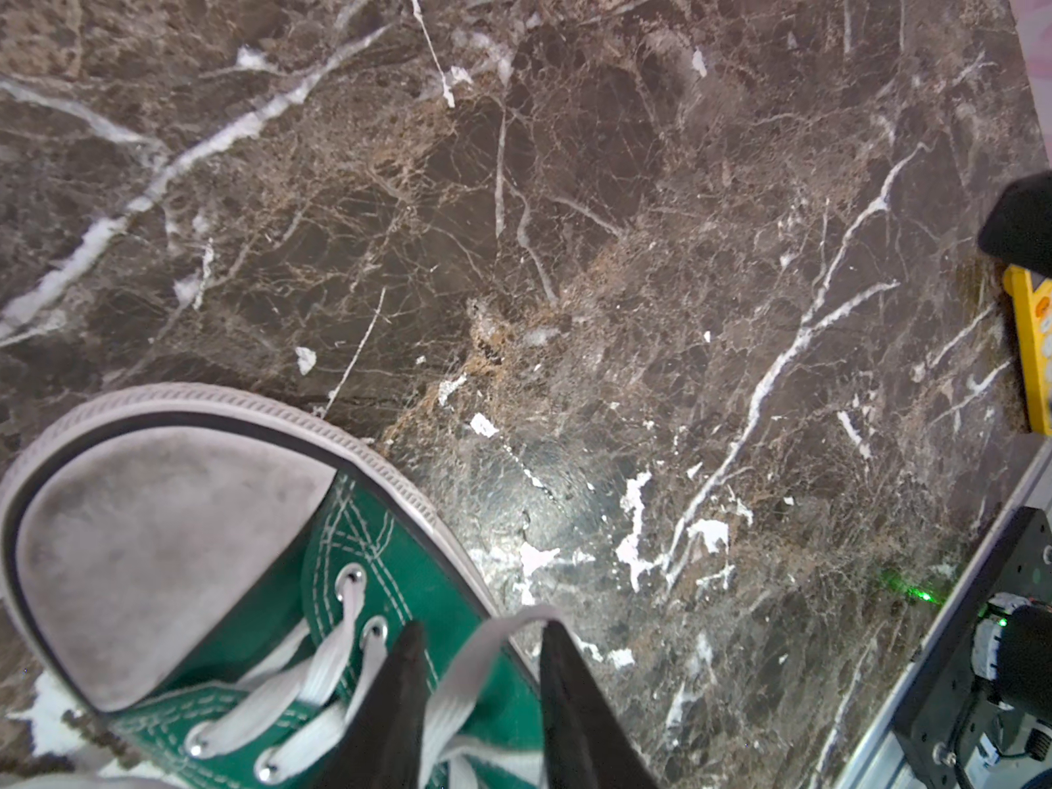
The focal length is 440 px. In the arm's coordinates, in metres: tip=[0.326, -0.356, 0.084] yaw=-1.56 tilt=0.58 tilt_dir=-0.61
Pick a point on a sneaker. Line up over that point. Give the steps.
Sneaker: pixel (413, 567)
Spot straight below the gripper: (423, 571)
Offset right in the picture ≈ -0.003 m
Offset up in the picture ≈ 0.002 m
Picture right, in the arm's axes = (cos(yaw), sin(yaw)) = (cos(-1.56), sin(-1.56)) = (0.011, -1.000)
Picture up, in the arm's axes = (-sin(yaw), cos(yaw)) = (1.000, 0.011)
Move = offset right * picture right + offset up * picture up = -0.003 * (0.011, -1.000) + 0.002 * (1.000, 0.011) = (0.002, 0.003) m
Goal = tip + move = (0.326, -0.356) + (0.002, 0.003) = (0.328, -0.353) m
Length of the move = sqrt(0.002^2 + 0.003^2) = 0.004 m
Lined up already (within 0.02 m)? 0.004 < 0.02, so yes
